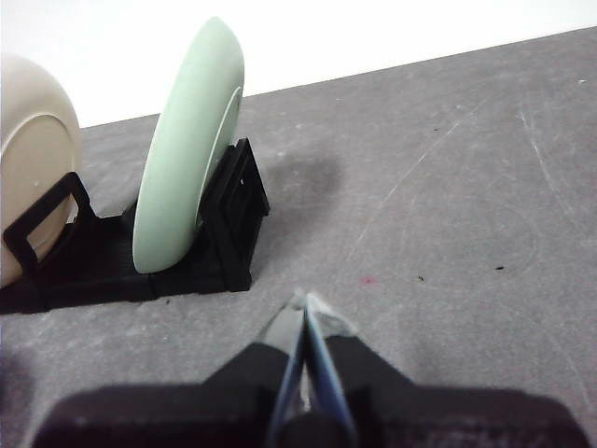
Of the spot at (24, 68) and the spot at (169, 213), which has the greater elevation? spot at (24, 68)
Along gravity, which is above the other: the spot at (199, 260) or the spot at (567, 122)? spot at (199, 260)
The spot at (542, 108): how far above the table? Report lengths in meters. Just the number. 0.00
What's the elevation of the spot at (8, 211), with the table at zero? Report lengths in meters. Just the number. 0.09
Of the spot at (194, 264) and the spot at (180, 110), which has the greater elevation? spot at (180, 110)
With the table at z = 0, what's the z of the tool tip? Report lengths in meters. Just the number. 0.12
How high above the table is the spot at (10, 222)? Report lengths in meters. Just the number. 0.08
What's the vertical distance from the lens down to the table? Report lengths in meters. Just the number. 0.21
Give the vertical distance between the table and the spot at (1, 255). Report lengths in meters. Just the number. 0.06
